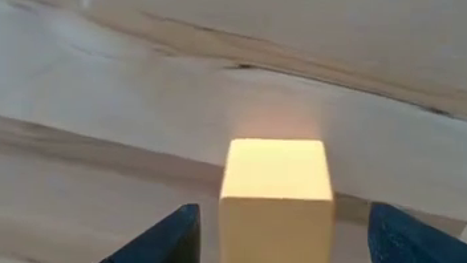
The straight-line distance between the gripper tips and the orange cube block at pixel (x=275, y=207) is 0.5 cm.
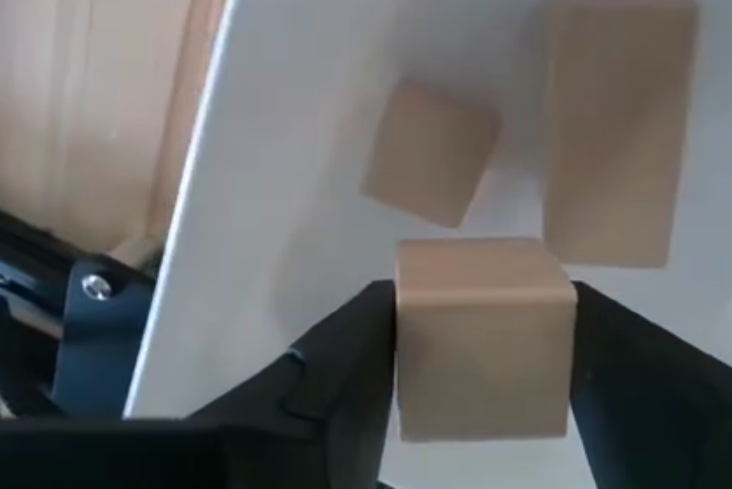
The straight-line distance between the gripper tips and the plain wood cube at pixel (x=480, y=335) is 1.7 cm.
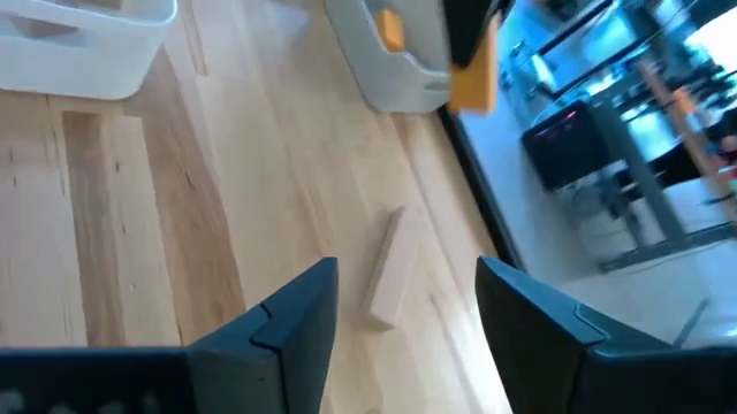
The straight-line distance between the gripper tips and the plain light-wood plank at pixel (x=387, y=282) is 22.9 cm.
